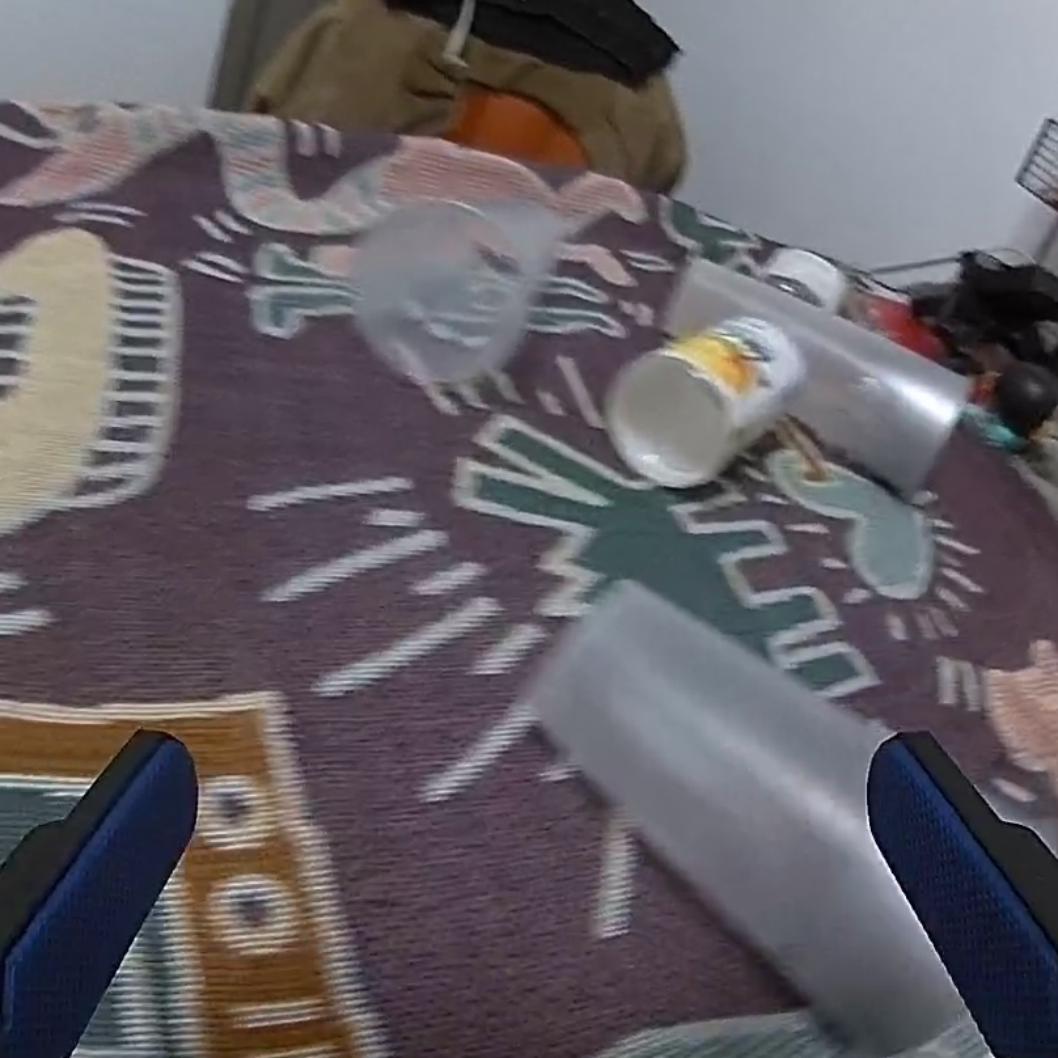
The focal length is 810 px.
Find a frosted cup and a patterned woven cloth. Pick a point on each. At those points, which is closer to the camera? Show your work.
Frosted cup: pixel (443, 278), depth ≈ 34.7 cm
Patterned woven cloth: pixel (58, 461), depth ≈ 26.0 cm
Comparison: 26.0 < 34.7
Answer: patterned woven cloth
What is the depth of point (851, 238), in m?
1.176
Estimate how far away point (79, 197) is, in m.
0.400
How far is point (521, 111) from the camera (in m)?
1.072
